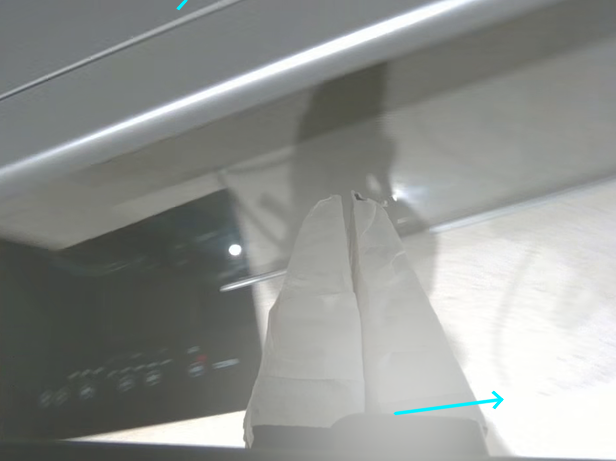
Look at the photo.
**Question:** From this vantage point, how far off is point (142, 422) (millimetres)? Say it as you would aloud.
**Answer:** Three hundred ninety-three millimetres

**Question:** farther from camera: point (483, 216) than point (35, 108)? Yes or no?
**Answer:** Yes

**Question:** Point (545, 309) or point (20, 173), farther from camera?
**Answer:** Point (545, 309)

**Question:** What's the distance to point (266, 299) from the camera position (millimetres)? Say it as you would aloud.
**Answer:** Three hundred eighty-five millimetres

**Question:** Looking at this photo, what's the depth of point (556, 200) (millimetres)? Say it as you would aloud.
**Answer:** Three hundred thirty-nine millimetres

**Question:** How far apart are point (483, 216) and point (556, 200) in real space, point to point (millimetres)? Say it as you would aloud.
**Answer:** Fifty-seven millimetres

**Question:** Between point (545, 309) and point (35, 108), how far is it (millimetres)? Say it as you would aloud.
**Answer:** Three hundred forty-four millimetres

